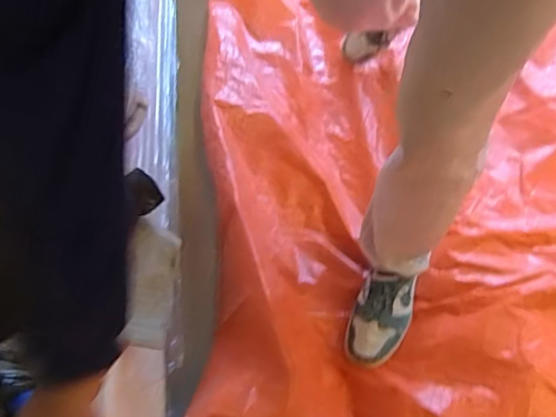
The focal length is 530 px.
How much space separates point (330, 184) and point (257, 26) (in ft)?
1.605

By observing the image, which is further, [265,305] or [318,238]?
[318,238]

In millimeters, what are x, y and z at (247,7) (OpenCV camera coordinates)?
(-79, -514, 1374)

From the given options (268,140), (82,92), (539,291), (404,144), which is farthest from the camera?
(268,140)

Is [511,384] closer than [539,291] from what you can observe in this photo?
Yes

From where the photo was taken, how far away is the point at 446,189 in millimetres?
706

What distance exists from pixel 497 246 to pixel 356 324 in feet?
1.088

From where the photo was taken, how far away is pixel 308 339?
0.984m

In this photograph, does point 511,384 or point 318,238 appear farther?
point 318,238

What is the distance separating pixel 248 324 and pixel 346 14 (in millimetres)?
530

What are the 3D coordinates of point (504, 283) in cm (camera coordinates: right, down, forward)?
(43.5, 14.5, 101.0)

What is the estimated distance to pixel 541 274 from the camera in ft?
3.389

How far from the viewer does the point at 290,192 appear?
1.139 meters

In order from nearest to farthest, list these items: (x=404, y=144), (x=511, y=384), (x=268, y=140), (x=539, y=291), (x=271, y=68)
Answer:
1. (x=404, y=144)
2. (x=511, y=384)
3. (x=539, y=291)
4. (x=268, y=140)
5. (x=271, y=68)

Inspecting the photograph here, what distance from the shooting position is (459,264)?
3.480 ft

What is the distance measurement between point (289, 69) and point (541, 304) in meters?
0.770

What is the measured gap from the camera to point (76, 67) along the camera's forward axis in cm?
28.4

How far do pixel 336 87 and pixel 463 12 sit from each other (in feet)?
2.744

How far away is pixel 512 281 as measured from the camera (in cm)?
101.0

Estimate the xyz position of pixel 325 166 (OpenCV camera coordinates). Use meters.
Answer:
(0.109, -0.096, 1.219)

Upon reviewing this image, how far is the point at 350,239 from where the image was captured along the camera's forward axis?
45.04 inches

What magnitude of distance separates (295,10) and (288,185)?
0.556m

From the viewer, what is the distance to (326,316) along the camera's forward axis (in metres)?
1.077
